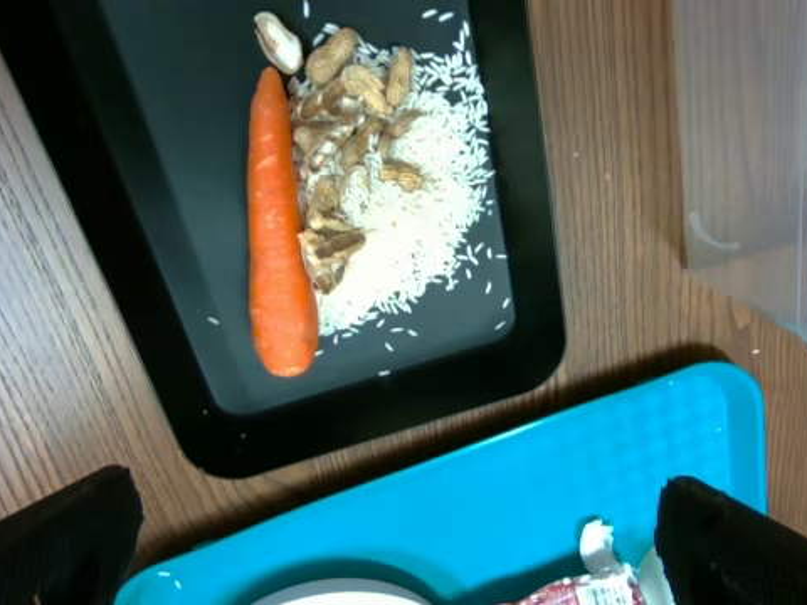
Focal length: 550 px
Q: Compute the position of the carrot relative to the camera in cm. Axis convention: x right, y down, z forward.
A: (-5.2, -0.7, 24.2)
